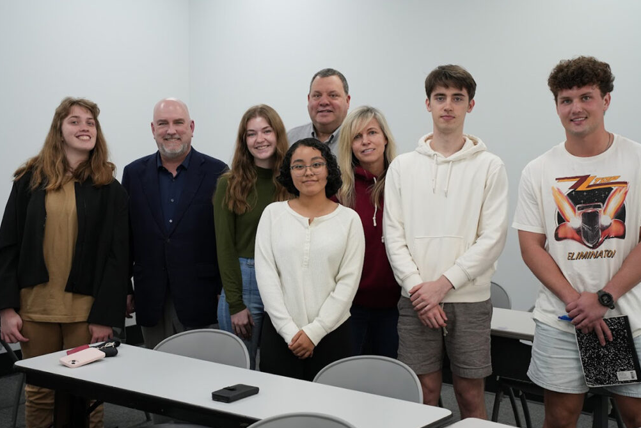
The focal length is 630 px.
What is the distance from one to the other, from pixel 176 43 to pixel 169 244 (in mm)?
3719

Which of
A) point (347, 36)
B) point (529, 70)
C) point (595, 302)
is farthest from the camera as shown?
point (347, 36)

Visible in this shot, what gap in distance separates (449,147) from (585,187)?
1.92 feet

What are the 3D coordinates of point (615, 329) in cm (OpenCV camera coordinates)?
(111, 43, 238)

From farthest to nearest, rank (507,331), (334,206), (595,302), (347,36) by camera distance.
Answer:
(347,36), (507,331), (334,206), (595,302)

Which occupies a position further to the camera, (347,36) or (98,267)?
(347,36)

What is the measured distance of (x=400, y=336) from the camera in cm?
271

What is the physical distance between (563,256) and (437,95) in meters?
0.86

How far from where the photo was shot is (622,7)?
4270mm

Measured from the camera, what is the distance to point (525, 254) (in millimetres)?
2617

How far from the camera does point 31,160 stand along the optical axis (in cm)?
328

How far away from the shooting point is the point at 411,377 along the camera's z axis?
226 centimetres

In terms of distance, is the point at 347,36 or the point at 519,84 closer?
the point at 519,84

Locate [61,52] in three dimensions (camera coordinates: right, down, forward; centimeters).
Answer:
(-219, -137, 534)

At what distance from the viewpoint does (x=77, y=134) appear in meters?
3.24

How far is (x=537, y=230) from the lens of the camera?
102 inches

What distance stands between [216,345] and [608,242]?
171 cm

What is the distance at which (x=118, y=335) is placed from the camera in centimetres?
373

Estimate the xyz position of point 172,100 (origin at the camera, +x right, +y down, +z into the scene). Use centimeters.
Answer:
(-82, -63, 351)

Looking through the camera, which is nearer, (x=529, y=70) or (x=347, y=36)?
(x=529, y=70)

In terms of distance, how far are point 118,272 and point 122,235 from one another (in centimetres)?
20

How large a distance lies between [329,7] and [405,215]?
138 inches

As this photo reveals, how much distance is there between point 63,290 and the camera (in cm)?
315
